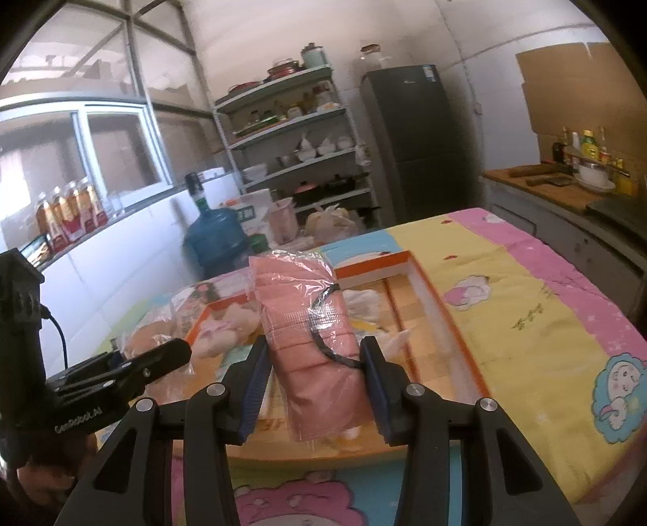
Operator: Does the pink bag at (326,400) have a width above 70 mm? Answer yes or no.
Robot: no
Operator: Seen from the camera, does the pink bag at (326,400) appear closer or farther than the dark fridge at (416,136)?
Robot: closer
Operator: quick one: in the image, would the dark fridge at (416,136) go down or up to get to the pink bag at (326,400)?
Robot: down
